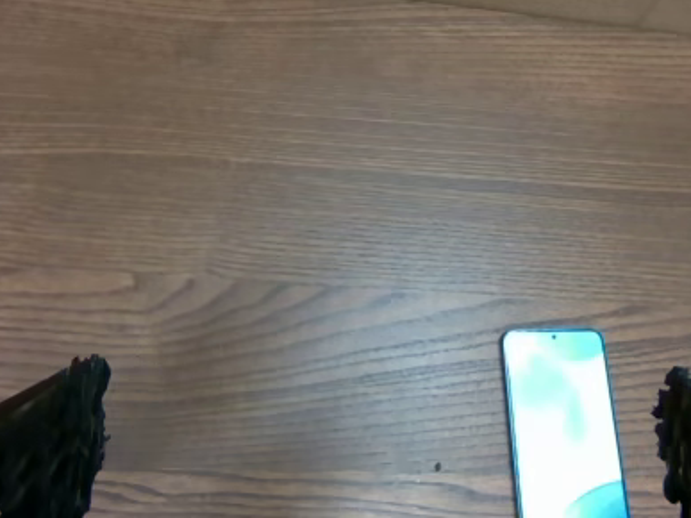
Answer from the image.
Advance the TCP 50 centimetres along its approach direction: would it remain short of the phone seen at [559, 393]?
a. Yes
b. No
b. No
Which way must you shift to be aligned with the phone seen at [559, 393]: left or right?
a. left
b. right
b. right
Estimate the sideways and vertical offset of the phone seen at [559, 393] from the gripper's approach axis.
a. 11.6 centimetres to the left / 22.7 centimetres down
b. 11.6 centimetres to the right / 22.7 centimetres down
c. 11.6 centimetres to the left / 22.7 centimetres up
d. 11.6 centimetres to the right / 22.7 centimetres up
b. 11.6 centimetres to the right / 22.7 centimetres down
